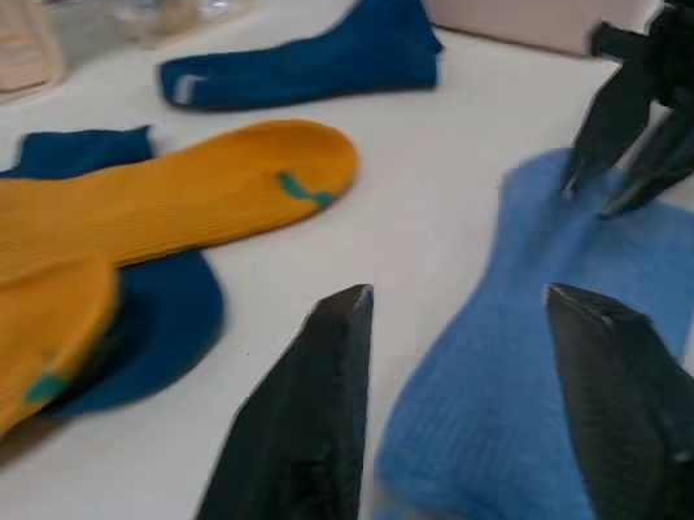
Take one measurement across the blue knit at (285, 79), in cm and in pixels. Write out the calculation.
Real span ≈ 16.8 cm
Edge pixels: (207, 110), (430, 24)
Span in pixels = √((430 - 207)² + (110 - 24)²) = 239 px
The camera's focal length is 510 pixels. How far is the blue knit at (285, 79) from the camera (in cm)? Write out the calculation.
Distance = focal length × real span / span in pixels = 510 × 16.8 / 239 = 35.8 cm
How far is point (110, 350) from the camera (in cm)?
18.9
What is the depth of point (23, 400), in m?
0.159
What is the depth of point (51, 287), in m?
0.187
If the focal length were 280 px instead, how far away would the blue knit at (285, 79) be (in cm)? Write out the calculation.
Distance = focal length × real span / span in pixels = 280 × 16.8 / 239 = 19.7 cm
